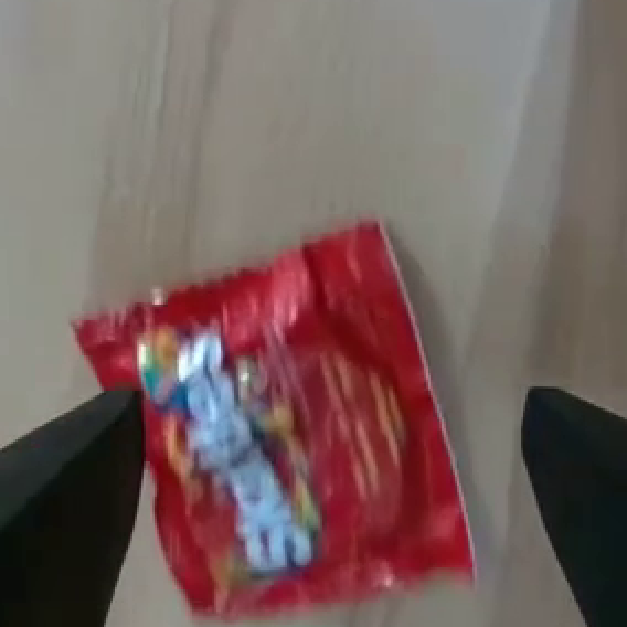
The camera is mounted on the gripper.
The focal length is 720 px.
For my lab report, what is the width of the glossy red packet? 0.068 m.
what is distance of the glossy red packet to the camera 0.158 m.
